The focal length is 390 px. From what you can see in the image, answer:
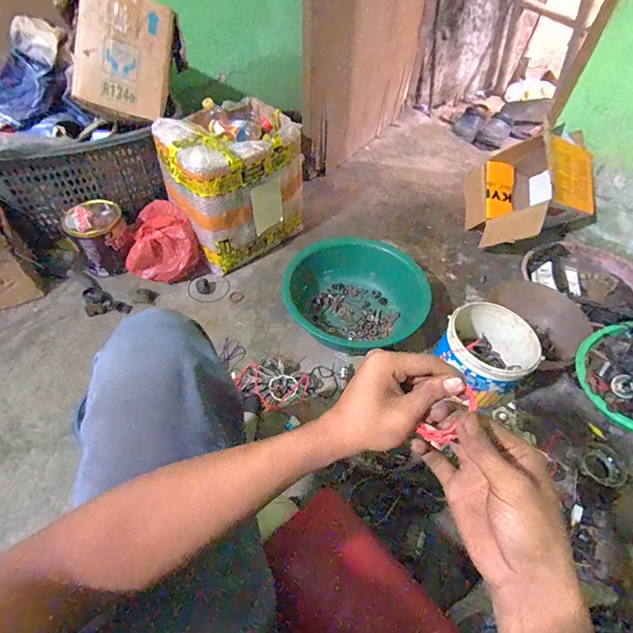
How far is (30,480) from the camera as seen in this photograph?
2.511 feet

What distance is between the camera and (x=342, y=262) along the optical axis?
3.507ft

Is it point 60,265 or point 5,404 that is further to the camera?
point 60,265

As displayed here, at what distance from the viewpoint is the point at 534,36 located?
6.356ft

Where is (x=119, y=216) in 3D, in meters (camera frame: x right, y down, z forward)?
(-0.532, -0.269, 1.049)

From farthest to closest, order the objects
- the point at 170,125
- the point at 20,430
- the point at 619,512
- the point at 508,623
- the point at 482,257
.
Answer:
the point at 482,257 → the point at 170,125 → the point at 20,430 → the point at 619,512 → the point at 508,623

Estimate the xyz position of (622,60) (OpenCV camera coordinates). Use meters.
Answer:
(0.766, -0.640, 0.973)

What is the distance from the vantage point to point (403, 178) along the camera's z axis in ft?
4.785

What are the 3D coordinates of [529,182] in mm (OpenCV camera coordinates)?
(673, -422, 1226)

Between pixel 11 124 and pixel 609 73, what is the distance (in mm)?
1538

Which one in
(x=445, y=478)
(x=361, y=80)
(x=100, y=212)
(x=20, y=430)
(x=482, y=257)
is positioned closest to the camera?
(x=445, y=478)

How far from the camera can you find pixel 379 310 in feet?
3.440

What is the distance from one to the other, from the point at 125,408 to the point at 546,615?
1.212ft

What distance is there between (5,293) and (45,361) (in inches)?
9.49

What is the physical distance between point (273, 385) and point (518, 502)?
65.5 centimetres

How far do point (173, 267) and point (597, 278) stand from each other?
1189 millimetres

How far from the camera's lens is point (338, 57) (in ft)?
3.933

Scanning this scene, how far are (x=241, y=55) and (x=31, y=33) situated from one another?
613 millimetres

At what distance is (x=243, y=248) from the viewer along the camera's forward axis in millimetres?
1076

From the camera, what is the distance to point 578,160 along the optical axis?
111.0 centimetres

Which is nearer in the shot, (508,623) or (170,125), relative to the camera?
(508,623)

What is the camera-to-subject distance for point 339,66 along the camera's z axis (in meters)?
1.224
